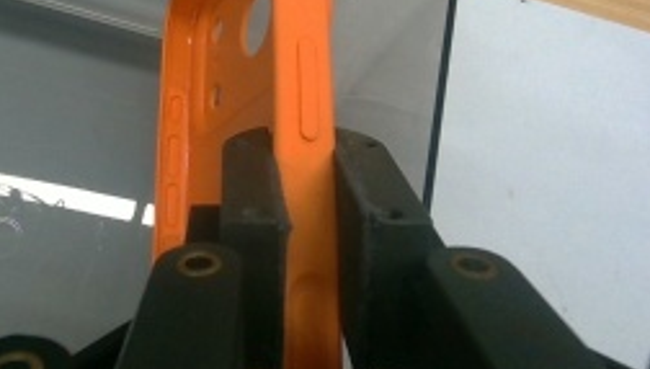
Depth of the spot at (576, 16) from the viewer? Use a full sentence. In camera coordinates, the spot at (576, 16) has a depth of 25.3 cm.
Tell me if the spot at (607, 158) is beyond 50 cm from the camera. no
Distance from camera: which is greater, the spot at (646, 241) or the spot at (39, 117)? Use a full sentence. In this photo, of the spot at (646, 241) and the spot at (39, 117), the more distant one is the spot at (646, 241).
